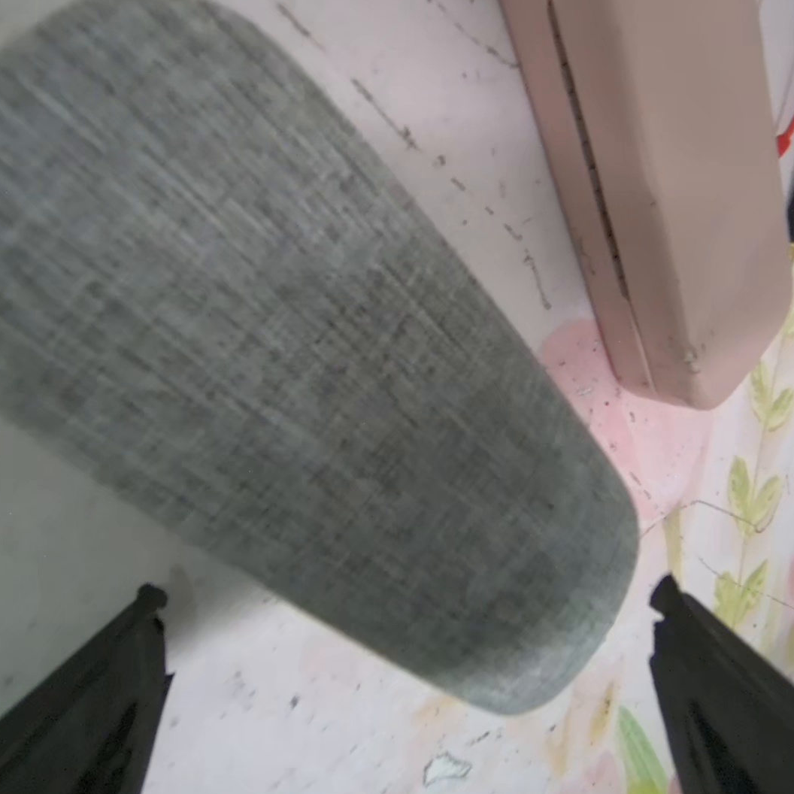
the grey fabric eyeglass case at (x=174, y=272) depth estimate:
2.6 inches
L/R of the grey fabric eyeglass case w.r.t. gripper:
left
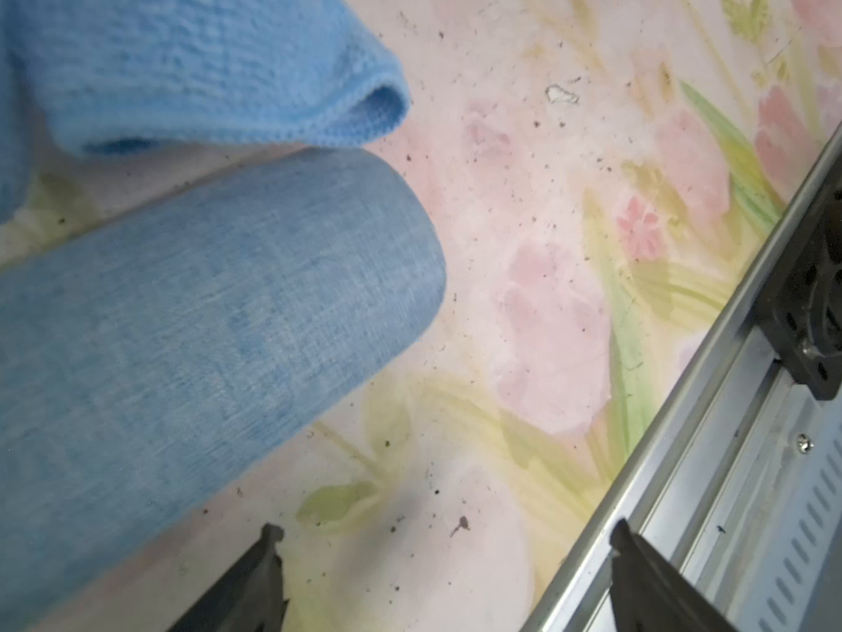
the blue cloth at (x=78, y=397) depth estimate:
3.4 inches
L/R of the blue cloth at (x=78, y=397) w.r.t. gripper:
left
